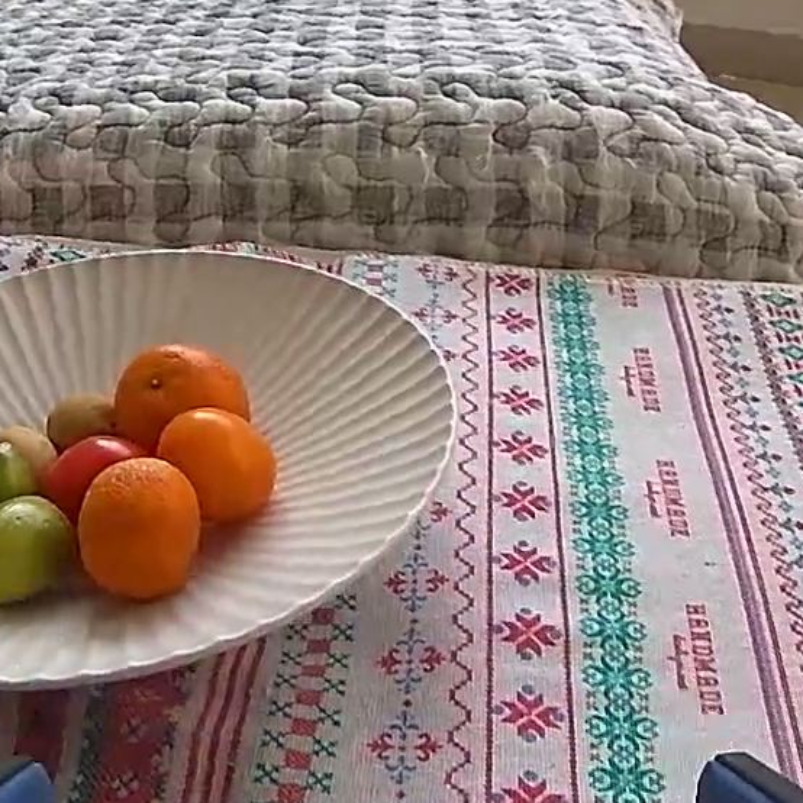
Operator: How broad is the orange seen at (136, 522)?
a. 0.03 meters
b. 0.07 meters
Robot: a.
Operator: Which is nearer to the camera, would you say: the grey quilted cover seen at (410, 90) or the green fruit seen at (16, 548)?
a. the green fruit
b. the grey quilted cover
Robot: a.
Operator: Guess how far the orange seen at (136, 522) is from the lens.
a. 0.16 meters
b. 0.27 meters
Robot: b.
